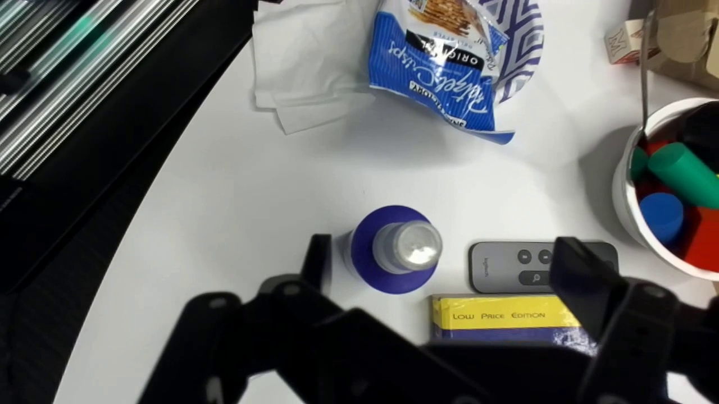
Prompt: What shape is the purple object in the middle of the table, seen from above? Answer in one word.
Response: Round

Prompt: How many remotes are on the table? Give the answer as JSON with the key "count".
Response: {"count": 1}

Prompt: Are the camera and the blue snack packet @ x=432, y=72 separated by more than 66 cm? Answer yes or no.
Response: No

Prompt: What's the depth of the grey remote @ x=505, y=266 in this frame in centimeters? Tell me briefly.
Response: 36.9 cm from the camera.

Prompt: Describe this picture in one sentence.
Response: A black robot gripper is above a white table holding a purple bottle-like object with a clear top, a blue pretzel crisps bag, a grey remote, a yellow and blue item, and a white bowl of colourful blocks.

